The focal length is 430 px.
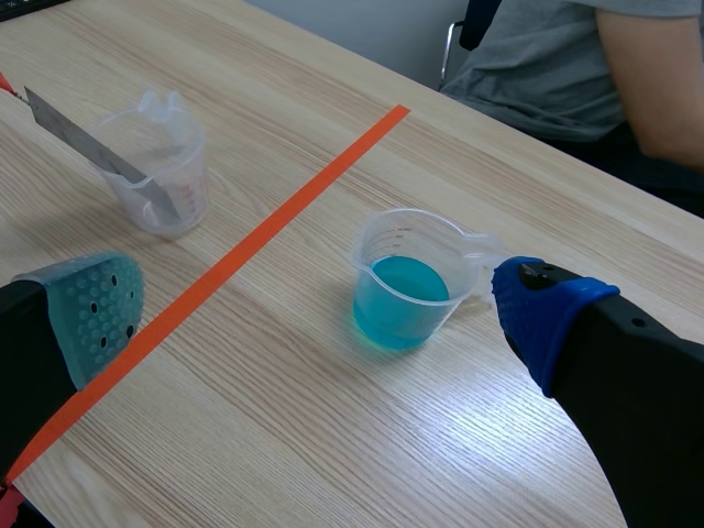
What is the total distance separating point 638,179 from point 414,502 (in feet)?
2.299

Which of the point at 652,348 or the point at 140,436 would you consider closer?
the point at 652,348

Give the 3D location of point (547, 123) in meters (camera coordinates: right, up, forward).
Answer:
(0.340, 0.248, 0.771)

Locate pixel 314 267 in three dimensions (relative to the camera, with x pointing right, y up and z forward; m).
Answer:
(-0.042, -0.006, 0.405)

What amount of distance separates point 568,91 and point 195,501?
2.584 ft

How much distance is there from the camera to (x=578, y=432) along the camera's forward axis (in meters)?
0.343

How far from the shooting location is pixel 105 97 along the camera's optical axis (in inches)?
19.88

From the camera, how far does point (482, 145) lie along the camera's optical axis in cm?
53.6

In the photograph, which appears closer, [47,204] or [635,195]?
[47,204]

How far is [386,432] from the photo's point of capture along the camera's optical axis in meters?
0.328

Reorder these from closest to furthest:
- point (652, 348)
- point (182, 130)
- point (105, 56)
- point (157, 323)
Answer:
point (652, 348), point (157, 323), point (182, 130), point (105, 56)

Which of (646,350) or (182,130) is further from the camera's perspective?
(182,130)

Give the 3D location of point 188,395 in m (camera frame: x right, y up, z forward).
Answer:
(-0.129, -0.102, 0.326)

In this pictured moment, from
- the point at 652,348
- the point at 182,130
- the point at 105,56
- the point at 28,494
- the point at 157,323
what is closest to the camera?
the point at 652,348

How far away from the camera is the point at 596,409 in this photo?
0.082 m

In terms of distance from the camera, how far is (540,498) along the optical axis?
0.313 metres

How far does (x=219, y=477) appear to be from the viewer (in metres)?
0.297

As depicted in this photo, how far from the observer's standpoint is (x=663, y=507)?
6.8 cm

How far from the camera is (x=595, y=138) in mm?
795

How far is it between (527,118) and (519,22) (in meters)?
0.159

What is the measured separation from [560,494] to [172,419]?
0.962ft

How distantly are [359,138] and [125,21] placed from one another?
1.279ft

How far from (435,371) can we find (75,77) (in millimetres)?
542
